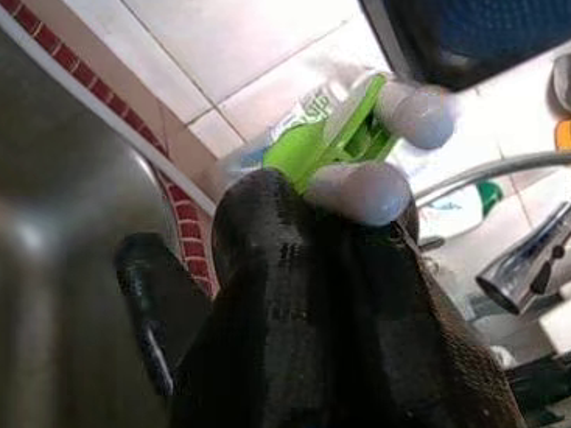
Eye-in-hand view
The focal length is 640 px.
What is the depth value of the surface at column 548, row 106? It's about 71.5 cm away.
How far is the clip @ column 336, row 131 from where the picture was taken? Looks like 9.3 cm.
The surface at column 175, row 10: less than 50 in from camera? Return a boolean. True
